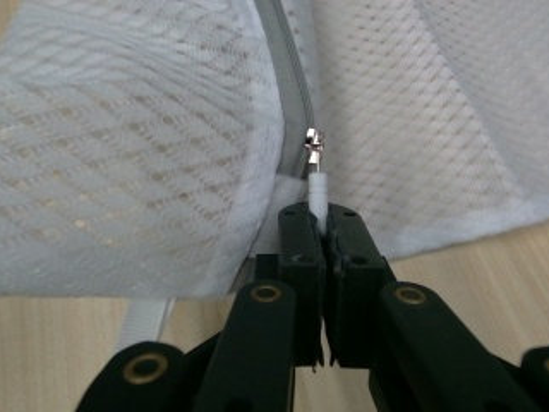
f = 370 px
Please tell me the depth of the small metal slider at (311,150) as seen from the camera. About 10.3 cm
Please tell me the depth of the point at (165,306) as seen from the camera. About 13.6 cm
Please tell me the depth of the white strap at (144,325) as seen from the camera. About 13.4 cm
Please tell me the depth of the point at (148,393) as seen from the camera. About 5.0 cm
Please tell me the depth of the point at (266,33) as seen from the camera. About 11.6 cm
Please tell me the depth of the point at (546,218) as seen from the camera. About 14.9 cm
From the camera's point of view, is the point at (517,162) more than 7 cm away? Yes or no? Yes
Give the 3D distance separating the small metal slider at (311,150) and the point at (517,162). About 10.8 cm
